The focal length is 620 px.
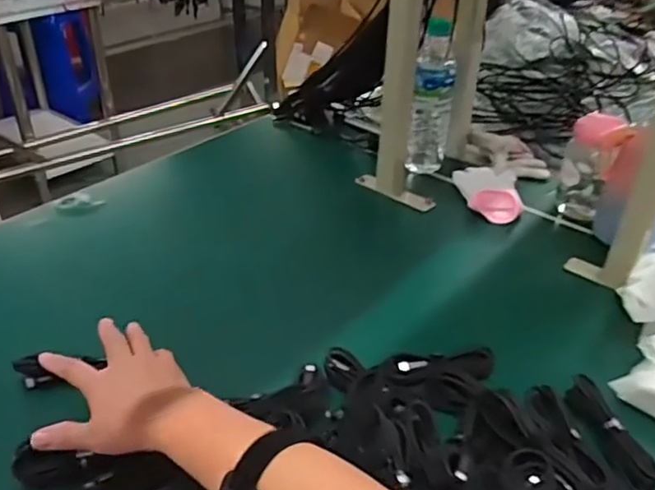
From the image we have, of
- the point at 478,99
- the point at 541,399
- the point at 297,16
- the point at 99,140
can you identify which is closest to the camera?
the point at 541,399

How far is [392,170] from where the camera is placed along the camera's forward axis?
86.3cm

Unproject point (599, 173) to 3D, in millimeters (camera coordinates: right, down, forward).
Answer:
(341, -90, 782)

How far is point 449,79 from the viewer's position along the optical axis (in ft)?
2.843

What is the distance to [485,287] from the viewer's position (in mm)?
751

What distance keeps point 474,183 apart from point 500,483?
499mm

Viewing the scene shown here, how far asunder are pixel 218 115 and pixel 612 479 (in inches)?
86.47

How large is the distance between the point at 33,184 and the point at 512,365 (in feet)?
6.766

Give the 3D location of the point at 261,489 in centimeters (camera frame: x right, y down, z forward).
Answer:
(-3.8, 13.9, 35.2)

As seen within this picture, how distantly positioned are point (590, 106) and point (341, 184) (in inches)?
20.80

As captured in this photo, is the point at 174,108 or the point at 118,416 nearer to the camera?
the point at 118,416

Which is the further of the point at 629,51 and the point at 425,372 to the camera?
the point at 629,51

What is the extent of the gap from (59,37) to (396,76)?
2.256 metres

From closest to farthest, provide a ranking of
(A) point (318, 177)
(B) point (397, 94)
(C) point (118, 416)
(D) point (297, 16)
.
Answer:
(C) point (118, 416)
(B) point (397, 94)
(A) point (318, 177)
(D) point (297, 16)

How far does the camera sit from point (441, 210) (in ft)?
2.807

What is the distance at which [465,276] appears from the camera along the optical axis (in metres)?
0.782

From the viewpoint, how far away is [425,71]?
34.20 inches

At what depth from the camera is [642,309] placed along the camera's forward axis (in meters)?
0.635

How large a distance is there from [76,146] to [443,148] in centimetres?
172.0

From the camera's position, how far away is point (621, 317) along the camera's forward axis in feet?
2.083

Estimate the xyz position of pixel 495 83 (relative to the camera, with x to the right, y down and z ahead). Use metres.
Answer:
(0.338, -0.326, 1.251)

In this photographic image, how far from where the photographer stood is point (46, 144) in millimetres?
2169

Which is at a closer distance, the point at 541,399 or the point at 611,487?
the point at 611,487
